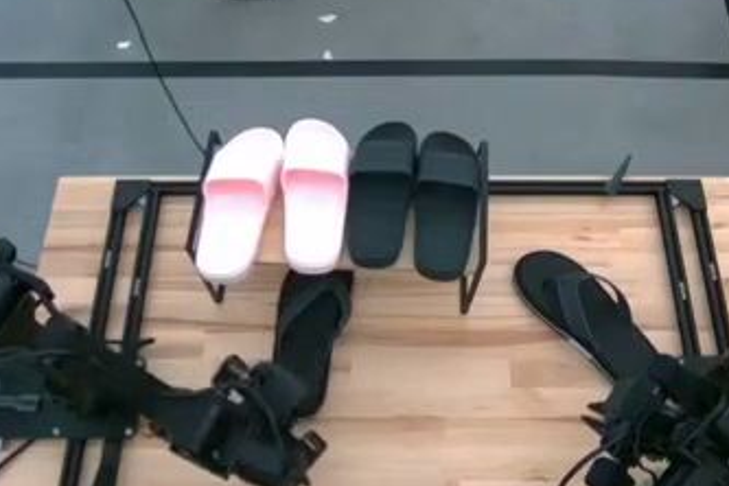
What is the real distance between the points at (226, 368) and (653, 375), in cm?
54.2
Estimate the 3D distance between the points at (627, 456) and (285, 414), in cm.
41.8
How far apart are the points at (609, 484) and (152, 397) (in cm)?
51.1
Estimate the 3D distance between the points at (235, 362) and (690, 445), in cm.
56.4
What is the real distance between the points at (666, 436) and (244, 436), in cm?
47.5
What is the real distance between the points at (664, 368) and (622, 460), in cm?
11.9
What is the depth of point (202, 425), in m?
0.765
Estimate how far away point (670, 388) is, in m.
0.828
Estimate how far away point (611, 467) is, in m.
0.790
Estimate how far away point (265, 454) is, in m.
0.790
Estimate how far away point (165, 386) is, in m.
0.743
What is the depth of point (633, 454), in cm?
81.3
